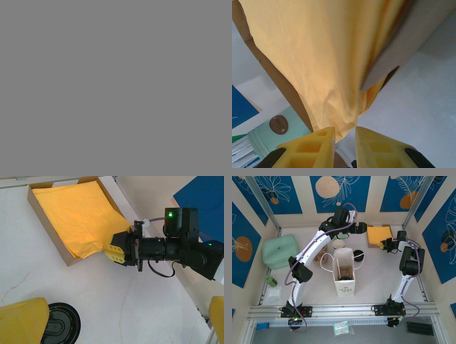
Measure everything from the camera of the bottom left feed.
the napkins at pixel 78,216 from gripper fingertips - 37.4 centimeters
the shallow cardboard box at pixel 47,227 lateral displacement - 19.4 centimeters to the left
